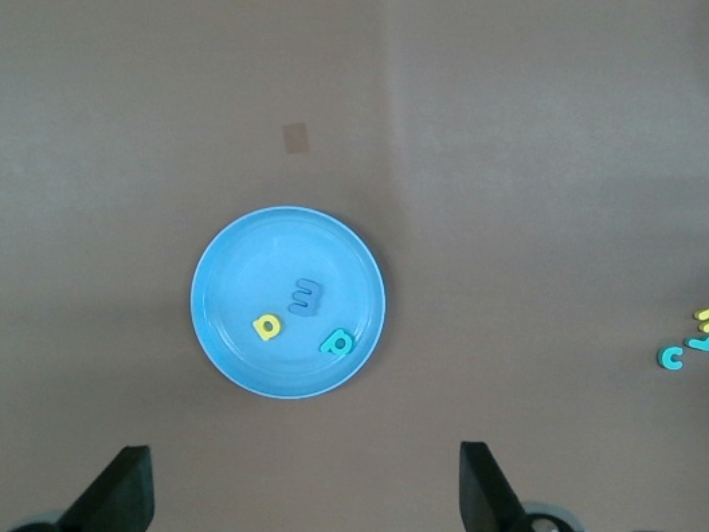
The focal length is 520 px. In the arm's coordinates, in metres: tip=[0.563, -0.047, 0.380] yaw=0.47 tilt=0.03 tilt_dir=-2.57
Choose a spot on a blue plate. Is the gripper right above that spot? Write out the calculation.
Blue plate: pixel (288, 263)
Spot straight below the gripper: (341, 283)
Offset right in the picture ~ -0.055 m
Offset up in the picture ~ 0.021 m
Picture right, in the arm's axes = (cos(yaw), sin(yaw)) = (cos(0.47), sin(0.47)) = (0.892, 0.453)
Picture up, in the arm's axes = (-sin(yaw), cos(yaw)) = (-0.453, 0.892)
Move = offset right * picture right + offset up * picture up = -0.055 * (0.892, 0.453) + 0.021 * (-0.453, 0.892) = (-0.059, -0.006) m
Target = tip + move = (0.563, -0.047) + (-0.059, -0.006) = (0.504, -0.053) m
Distance to move = sqrt((-0.059)**2 + (-0.006)**2) = 0.059 m
Lined up (within 0.02 m)? 0.059 >= 0.02, so no
